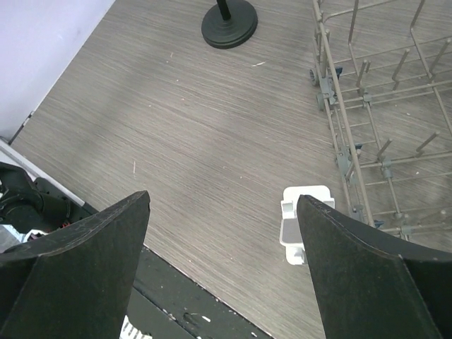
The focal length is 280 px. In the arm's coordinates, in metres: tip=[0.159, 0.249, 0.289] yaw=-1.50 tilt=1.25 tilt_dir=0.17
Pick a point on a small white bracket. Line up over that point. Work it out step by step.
Small white bracket: at (291, 239)
Going straight down, the gripper lands at: (279, 247)
Error right in the image ≈ 0.025 m
Error up in the image ≈ -0.003 m
Image right, in the arm's axes = (cos(yaw), sin(yaw)) = (cos(-1.50), sin(-1.50)) = (0.071, -0.997)
Image up, in the arm's axes = (-sin(yaw), cos(yaw)) = (0.997, 0.071)
Move = error right × image right + error up × image up = 0.025 × (0.071, -0.997) + (-0.003) × (0.997, 0.071) = (-0.001, -0.025) m
Goal = tip + move = (0.159, 0.249) + (-0.001, -0.025) = (0.158, 0.224) m
Distance to move = √((-0.001)² + (-0.025)²) = 0.025 m
Already lined up (within 0.02 m)? 0.025 ≥ 0.02, so no
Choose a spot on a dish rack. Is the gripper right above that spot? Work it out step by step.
Dish rack: at (382, 73)
Going straight down, the gripper lands at: (279, 247)
Error right in the image ≈ 0.178 m
Error up in the image ≈ 0.261 m
Image right, in the arm's axes = (cos(yaw), sin(yaw)) = (cos(-1.50), sin(-1.50)) = (0.071, -0.997)
Image up, in the arm's axes = (-sin(yaw), cos(yaw)) = (0.997, 0.071)
Move = error right × image right + error up × image up = 0.178 × (0.071, -0.997) + 0.261 × (0.997, 0.071) = (0.273, -0.159) m
Goal = tip + move = (0.159, 0.249) + (0.273, -0.159) = (0.432, 0.090) m
Distance to move = √(0.273² + (-0.159)²) = 0.316 m
Lined up (within 0.02 m)? 0.316 ≥ 0.02, so no
